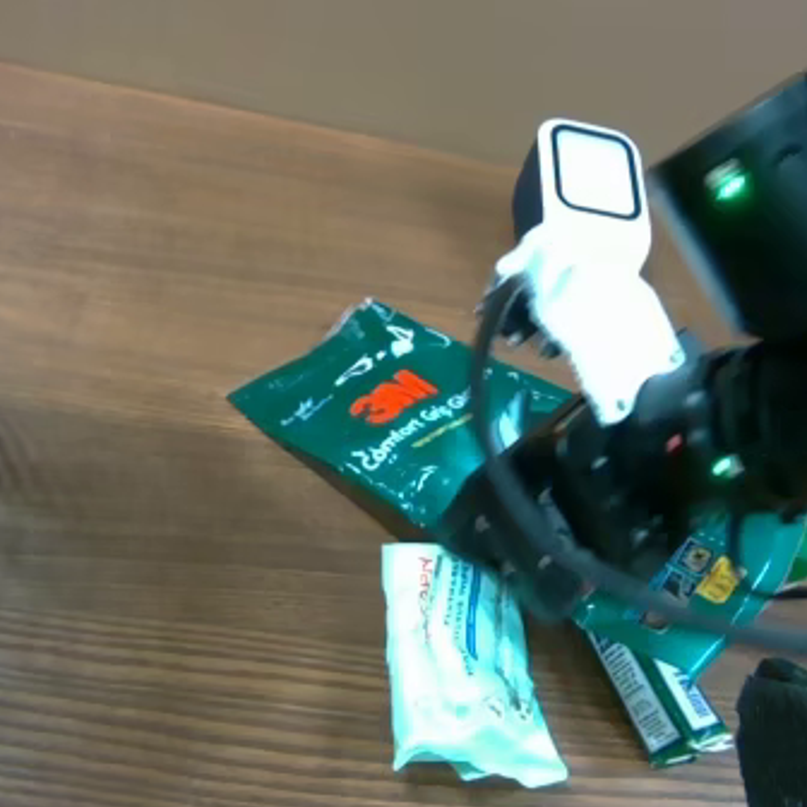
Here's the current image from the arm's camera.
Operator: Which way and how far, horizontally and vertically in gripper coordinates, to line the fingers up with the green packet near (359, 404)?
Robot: 0.3 inches right, 4.6 inches down
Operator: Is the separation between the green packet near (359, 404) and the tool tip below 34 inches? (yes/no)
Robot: yes
